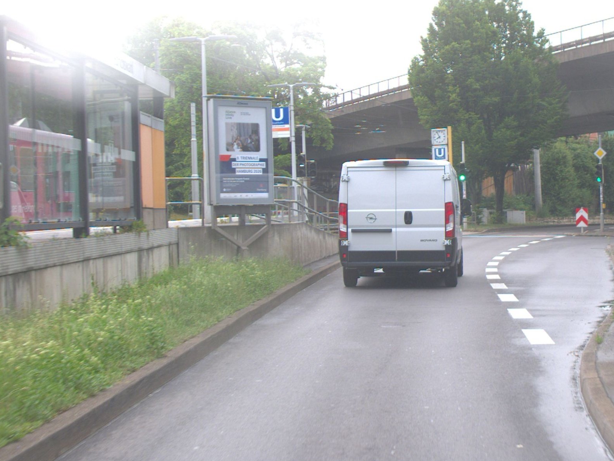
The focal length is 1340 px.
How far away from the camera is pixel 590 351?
12.9 meters

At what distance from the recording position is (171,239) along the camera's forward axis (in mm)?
22746

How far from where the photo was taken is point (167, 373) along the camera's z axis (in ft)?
36.2

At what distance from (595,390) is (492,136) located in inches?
2076

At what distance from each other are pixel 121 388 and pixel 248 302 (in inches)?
280

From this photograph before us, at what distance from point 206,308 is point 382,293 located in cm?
677

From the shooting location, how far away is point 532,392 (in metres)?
10.6

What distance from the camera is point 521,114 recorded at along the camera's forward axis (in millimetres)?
64399

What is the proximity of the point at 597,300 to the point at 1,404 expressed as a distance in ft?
42.0

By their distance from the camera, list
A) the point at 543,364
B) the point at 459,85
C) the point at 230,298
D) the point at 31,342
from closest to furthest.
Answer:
the point at 31,342 → the point at 543,364 → the point at 230,298 → the point at 459,85

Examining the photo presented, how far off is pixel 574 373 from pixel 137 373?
383cm

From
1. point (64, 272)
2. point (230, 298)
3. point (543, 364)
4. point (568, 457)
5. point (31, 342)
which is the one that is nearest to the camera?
point (568, 457)

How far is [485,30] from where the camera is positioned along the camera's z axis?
6361 cm

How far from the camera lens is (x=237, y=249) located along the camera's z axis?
82.1ft

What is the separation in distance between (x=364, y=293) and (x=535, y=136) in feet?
144

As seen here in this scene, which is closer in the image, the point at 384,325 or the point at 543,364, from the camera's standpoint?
the point at 543,364

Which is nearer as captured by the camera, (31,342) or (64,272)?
(31,342)

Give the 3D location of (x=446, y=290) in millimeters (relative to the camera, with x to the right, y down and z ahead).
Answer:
(2317, 991, 22218)

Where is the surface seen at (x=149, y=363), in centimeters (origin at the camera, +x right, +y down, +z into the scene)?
(-133, 111, 1127)

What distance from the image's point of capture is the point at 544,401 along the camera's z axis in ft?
33.0

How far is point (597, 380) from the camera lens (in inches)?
403

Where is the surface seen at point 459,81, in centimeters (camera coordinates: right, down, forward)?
(733, -711, 6424)

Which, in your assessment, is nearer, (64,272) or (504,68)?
(64,272)
